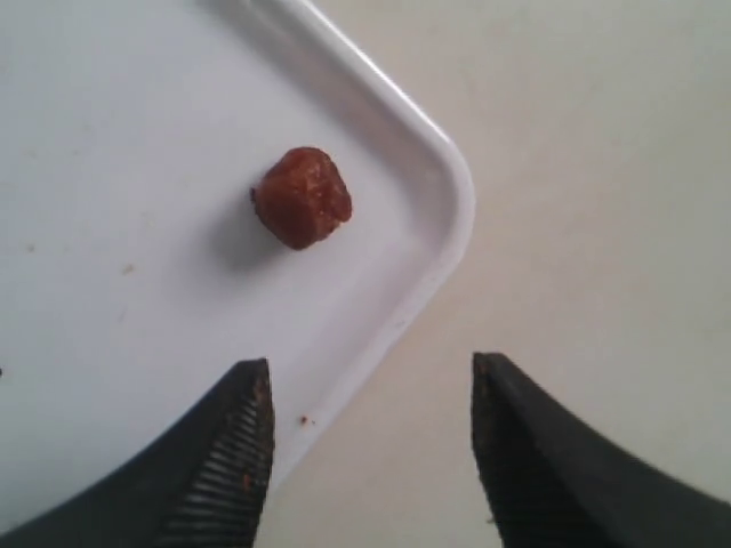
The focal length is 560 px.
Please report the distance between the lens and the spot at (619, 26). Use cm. 18.2 centimeters
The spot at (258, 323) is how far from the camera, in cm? 17.1 centimeters
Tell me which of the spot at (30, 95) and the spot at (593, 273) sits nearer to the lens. the spot at (30, 95)
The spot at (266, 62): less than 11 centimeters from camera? no
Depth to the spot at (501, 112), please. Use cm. 17.8 centimeters
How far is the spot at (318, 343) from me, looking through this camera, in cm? 17.7 centimeters
